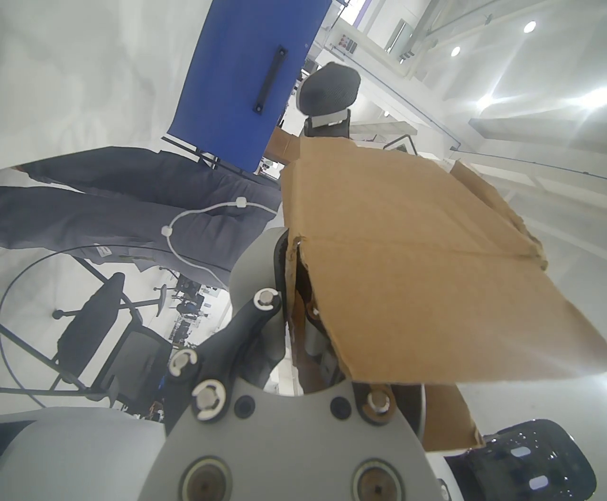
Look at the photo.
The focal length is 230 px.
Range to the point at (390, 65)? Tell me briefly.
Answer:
Looks like 454.6 centimeters.
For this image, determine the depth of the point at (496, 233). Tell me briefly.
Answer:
10.1 centimeters, roughly.
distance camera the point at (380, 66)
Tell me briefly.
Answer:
Depth: 462.2 centimeters.
